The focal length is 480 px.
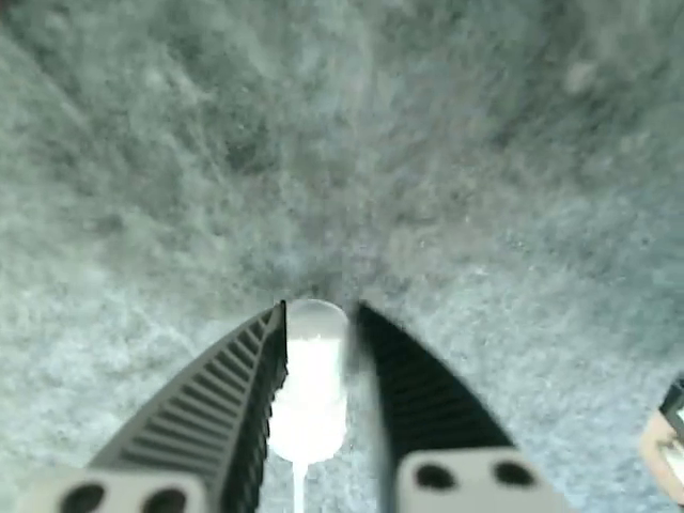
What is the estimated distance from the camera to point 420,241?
13.0 centimetres

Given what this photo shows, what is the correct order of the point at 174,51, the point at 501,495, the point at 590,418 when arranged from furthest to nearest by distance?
the point at 590,418, the point at 174,51, the point at 501,495

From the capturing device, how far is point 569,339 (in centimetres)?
15.7

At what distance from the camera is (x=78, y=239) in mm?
112

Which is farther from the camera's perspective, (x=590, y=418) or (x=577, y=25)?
(x=590, y=418)

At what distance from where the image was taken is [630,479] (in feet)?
0.651

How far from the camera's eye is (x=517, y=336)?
0.499 feet

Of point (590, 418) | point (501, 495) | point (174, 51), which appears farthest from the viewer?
point (590, 418)

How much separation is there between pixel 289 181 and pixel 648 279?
0.117 meters

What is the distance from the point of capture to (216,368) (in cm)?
10.3

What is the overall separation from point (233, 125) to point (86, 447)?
0.337 ft

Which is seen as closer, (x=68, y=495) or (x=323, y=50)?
(x=68, y=495)

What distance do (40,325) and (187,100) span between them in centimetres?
6.7

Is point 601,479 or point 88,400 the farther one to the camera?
point 601,479

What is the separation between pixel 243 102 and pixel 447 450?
0.079 m

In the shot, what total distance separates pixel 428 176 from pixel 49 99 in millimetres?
84

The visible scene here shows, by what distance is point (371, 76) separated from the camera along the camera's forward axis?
0.347 ft

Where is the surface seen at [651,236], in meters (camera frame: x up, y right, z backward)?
(0.006, 0.093, -0.144)

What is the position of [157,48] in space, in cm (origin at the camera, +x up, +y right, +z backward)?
(4.1, -3.5, -9.6)

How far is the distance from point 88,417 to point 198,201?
0.071 metres

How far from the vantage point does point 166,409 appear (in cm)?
9.1

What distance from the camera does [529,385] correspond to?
0.163m

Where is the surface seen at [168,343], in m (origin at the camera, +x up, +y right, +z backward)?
(-0.023, -0.044, -0.129)
